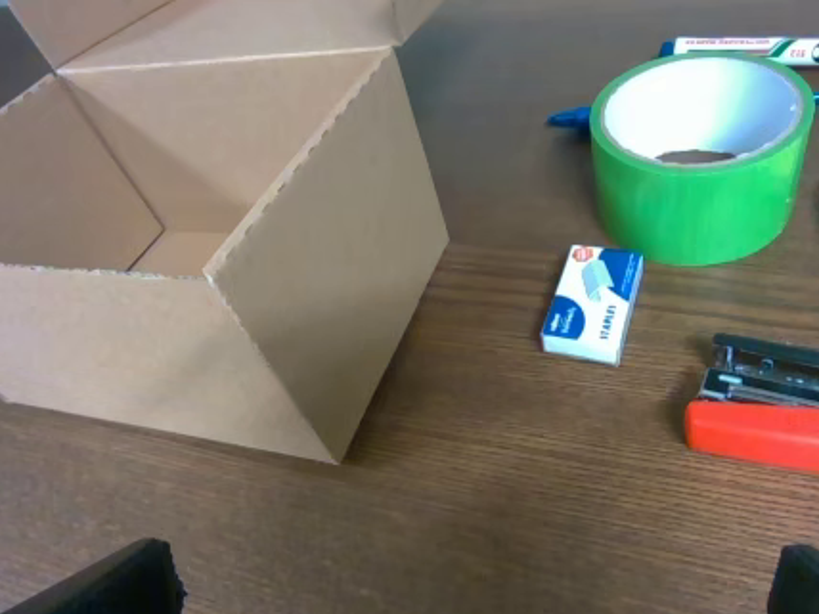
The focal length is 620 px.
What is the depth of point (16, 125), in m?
0.292
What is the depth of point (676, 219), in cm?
25.7
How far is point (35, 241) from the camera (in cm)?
30.4
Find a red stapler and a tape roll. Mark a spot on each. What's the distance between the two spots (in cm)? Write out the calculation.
Red stapler: at (808, 410), depth ≈ 20.0 cm
Tape roll: at (697, 213), depth ≈ 25.1 cm
Difference in the image plane ≈ 7.6 cm
Depth difference = 25.1 - 20.0 = 5.1 cm
Total distance = √(difference in the image plane² + depth difference²) = √(7.6² + 5.1²) = 9.2 cm
